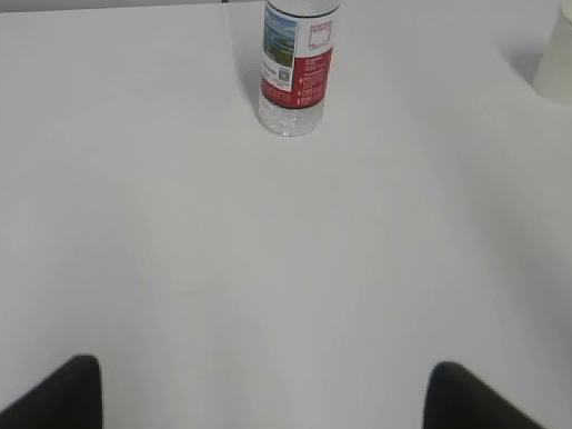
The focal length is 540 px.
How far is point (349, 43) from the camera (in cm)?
62.2
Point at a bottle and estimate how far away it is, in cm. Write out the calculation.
Pixel: (299, 18)
Endpoints: (263, 57), (328, 65)
Span in pixels = √((328 − 263)² + (65 − 57)²) = 65 px
Physical span ≈ 5.6 cm
Distance from the camera = focal length × physical span / span in pixels = 540 × 5.6 / 65 = 46.5 cm
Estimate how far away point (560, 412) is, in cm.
34.7
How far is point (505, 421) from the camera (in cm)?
9.3
